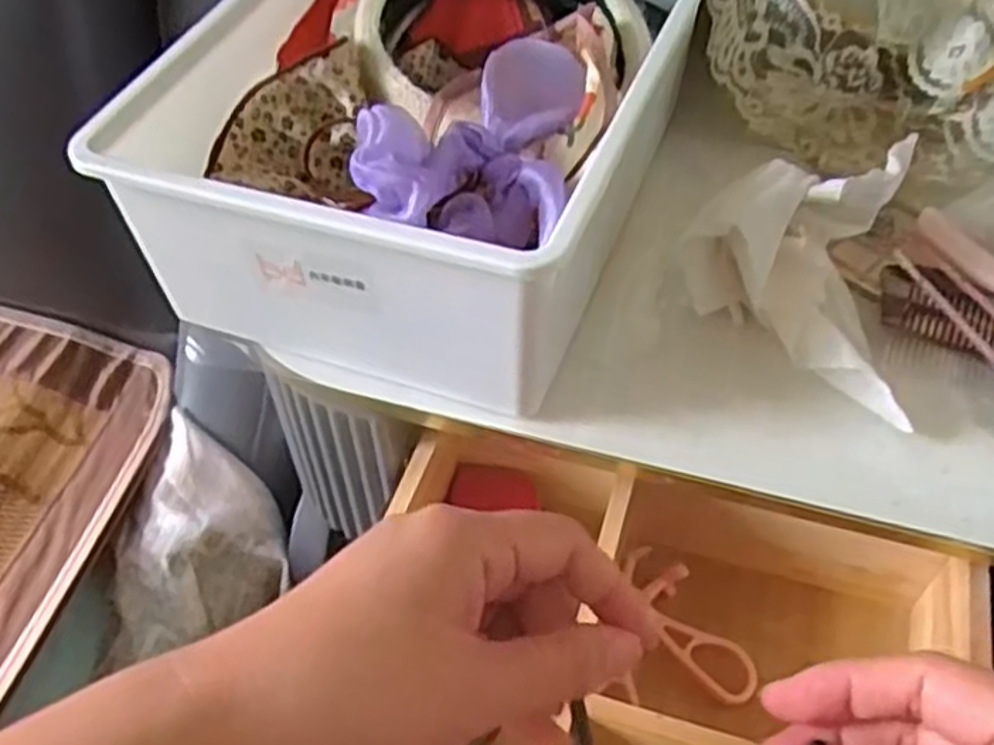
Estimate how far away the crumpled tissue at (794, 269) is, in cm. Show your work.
Opposite edges: (910, 134), (910, 433)
Actual span: about 12.9 cm
Span in the image = 433 - 134 = 299 px
Focal length: about 920 px
Depth = focal length * actual span / span in the image = 920 * 12.9 / 299 = 39.7 cm
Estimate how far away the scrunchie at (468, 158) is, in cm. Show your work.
Opposite edges: (355, 122), (573, 122)
Actual span: about 9.1 cm
Span in the image = 573 - 355 = 218 px
Depth = focal length * actual span / span in the image = 920 * 9.1 / 218 = 38.4 cm
